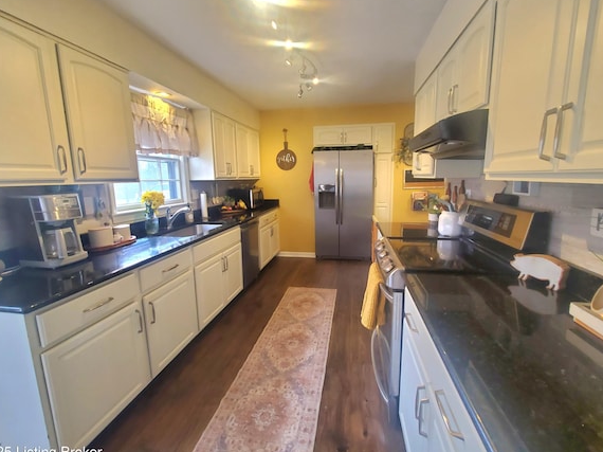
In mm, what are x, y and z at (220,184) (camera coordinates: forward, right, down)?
(3739, -1113, -574)

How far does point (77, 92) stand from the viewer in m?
1.51

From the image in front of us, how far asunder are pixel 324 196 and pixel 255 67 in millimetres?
2087

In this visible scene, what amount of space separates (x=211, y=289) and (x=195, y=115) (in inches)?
73.6

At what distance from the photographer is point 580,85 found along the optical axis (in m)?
0.70

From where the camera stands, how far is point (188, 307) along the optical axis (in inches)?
82.1

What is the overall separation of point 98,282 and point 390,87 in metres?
3.40

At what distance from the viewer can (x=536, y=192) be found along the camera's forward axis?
4.28ft

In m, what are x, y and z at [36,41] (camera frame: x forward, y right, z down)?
(1.31, -1.28, -0.89)

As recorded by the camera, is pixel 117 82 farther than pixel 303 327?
No

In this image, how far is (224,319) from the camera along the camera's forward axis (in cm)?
264

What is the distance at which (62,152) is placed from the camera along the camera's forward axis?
1457 millimetres

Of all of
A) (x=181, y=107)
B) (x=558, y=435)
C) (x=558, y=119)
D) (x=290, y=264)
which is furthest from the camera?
(x=290, y=264)

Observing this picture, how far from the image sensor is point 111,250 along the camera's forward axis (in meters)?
1.84

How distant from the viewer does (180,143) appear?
8.90 ft

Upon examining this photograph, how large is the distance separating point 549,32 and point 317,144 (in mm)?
3507

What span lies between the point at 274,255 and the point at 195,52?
287cm

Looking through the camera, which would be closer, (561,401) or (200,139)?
(561,401)

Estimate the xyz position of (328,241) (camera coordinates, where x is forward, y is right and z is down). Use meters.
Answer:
(4.29, 0.44, 0.25)

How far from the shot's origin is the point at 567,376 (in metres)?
0.64

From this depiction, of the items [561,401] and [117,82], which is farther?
[117,82]

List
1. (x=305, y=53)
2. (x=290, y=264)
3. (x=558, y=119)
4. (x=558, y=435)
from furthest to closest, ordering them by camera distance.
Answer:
(x=290, y=264) → (x=305, y=53) → (x=558, y=119) → (x=558, y=435)

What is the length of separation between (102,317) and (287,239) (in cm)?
337
